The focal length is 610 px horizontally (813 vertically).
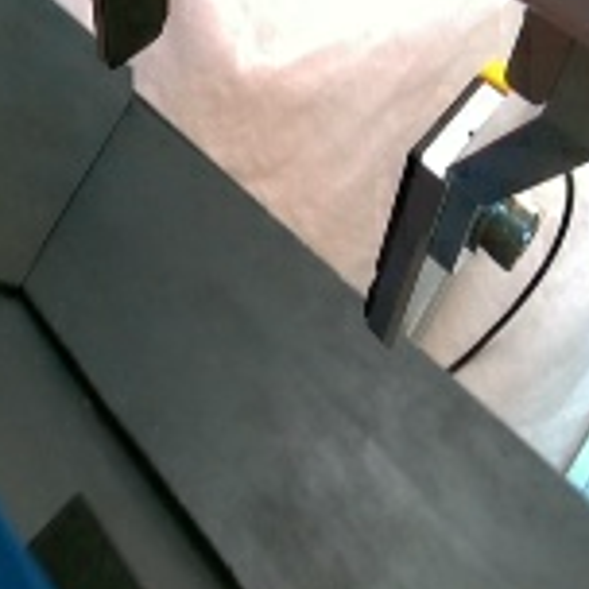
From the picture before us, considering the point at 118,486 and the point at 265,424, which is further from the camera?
the point at 265,424

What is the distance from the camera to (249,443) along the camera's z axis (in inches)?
15.81

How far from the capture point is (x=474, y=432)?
0.43 metres

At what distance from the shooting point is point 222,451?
1.298 ft

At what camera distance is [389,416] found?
430 mm

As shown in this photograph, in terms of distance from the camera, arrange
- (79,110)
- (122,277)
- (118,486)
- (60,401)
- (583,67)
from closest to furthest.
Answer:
(583,67)
(118,486)
(60,401)
(122,277)
(79,110)

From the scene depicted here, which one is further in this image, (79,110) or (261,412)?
(79,110)

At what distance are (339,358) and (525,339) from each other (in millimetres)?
180

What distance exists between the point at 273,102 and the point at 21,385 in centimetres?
36.1

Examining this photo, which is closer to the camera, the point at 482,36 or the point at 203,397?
the point at 203,397

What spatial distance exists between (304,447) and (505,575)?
13.0 centimetres

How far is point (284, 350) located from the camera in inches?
17.68

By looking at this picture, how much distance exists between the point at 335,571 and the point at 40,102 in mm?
355

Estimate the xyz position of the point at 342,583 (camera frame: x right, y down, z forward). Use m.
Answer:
(0.027, 0.126, 0.362)

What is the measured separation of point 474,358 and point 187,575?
30.7 cm

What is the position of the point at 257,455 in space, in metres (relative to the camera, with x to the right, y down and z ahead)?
(-0.025, 0.079, 0.399)

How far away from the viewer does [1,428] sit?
0.32 meters

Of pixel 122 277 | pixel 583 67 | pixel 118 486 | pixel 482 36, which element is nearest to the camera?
pixel 583 67

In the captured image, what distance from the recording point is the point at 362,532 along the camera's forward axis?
0.38 metres

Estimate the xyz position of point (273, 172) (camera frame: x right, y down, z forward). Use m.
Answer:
(-0.023, -0.093, 0.620)

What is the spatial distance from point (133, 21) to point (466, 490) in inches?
13.11

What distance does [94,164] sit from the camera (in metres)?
0.53

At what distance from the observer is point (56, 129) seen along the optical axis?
49.4cm
